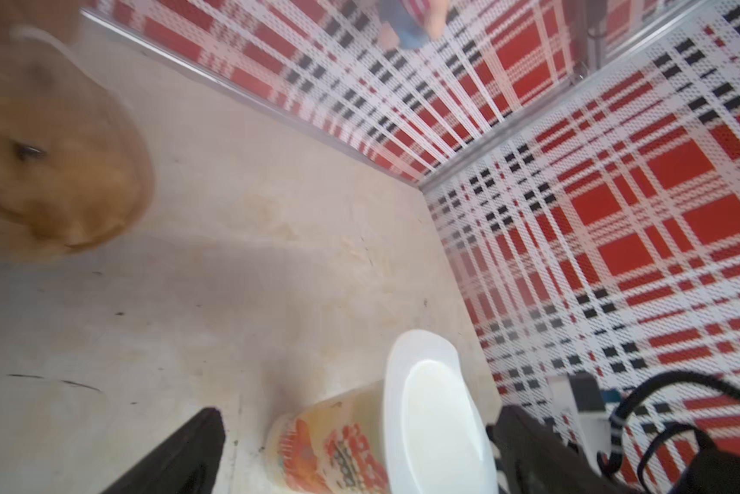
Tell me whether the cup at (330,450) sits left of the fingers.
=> yes
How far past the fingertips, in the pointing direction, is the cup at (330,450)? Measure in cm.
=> approximately 6.0 cm
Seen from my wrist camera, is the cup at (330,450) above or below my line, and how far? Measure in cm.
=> 11.3 cm down
